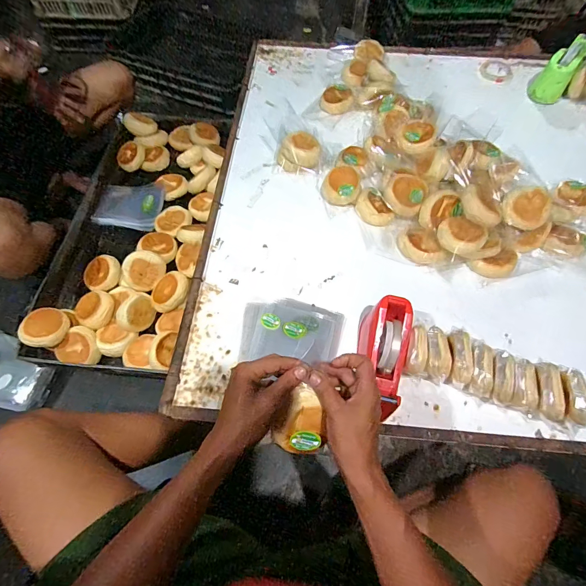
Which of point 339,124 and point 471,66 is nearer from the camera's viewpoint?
point 339,124

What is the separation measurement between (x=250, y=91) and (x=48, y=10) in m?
1.205

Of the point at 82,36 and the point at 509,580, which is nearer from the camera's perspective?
the point at 509,580

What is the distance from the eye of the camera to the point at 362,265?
2.513ft

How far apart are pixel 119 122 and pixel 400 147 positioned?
88.7 cm

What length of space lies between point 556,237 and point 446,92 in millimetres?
614

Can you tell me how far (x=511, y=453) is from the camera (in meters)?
0.595

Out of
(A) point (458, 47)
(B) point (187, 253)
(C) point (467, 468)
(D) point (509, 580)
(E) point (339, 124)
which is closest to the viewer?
(D) point (509, 580)

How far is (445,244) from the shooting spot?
0.752 metres

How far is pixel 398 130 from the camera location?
3.014ft

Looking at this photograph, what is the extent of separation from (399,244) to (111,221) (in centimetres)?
79.9

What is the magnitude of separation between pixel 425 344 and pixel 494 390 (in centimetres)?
13.9

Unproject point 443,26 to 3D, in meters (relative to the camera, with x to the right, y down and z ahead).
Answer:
(0.685, -1.216, 1.593)

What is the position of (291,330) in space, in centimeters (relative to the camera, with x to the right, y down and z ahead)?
(-0.4, 7.4, 69.0)

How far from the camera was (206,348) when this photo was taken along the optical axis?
67.5cm

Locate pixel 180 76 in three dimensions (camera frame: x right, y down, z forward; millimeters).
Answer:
(-500, -965, 1554)

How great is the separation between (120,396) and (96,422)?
0.390 metres

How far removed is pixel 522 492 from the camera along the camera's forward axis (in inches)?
22.05

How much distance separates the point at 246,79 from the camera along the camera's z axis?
1.152 m

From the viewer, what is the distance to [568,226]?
797 mm

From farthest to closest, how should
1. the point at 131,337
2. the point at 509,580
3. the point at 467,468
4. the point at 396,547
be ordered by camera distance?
the point at 131,337, the point at 467,468, the point at 509,580, the point at 396,547

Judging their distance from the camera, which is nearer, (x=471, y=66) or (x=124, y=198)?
(x=124, y=198)

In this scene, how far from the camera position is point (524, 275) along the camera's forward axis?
0.793 m
